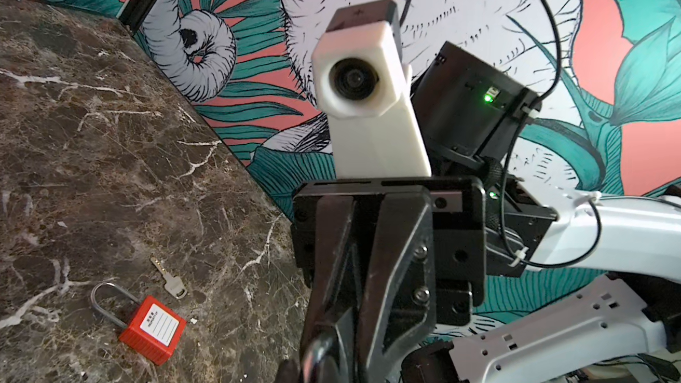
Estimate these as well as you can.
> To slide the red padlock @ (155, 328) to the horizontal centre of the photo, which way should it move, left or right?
Right.
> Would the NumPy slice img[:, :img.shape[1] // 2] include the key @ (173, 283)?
Yes.
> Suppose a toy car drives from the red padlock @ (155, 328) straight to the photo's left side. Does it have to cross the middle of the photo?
No.
